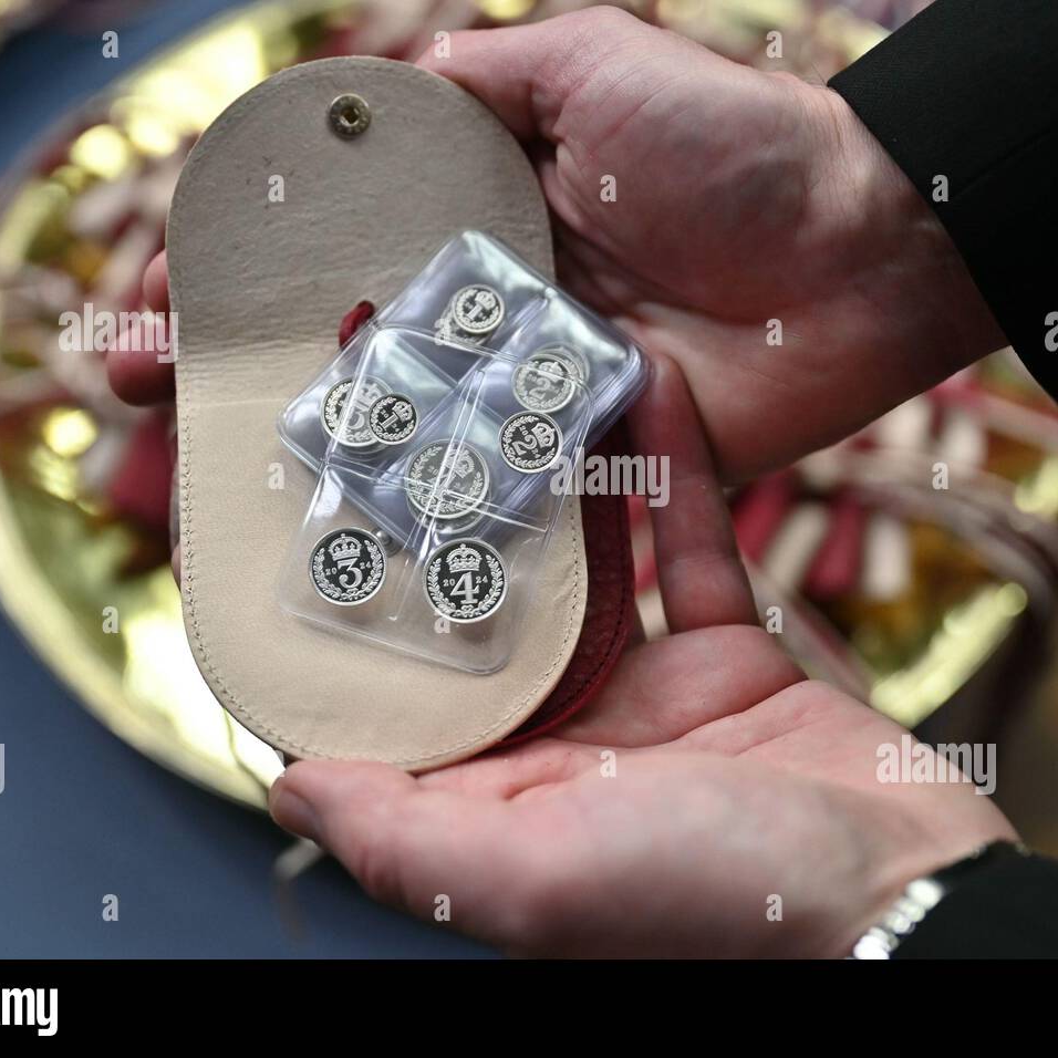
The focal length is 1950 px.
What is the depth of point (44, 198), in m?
0.478
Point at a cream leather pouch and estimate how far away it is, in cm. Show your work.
Pixel: (277, 334)
Endpoints: (311, 63), (369, 755)
Apparent size = sqrt((369 - 311)^2 + (755 - 63)^2) = 694 px
True size ≈ 14.6 cm
Distance = focal length * true size / apparent size = 1950 * 14.6 / 694 = 41.0 cm
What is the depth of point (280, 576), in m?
0.395
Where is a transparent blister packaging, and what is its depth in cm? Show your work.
Pixel: (438, 529)
Endpoints: (323, 623), (582, 396)
Apparent size = sqrt((582 - 323)^2 + (623 - 396)^2) = 344 px
True size ≈ 7.1 cm
Distance = focal length * true size / apparent size = 1950 * 7.1 / 344 = 40.2 cm
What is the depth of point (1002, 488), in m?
0.478
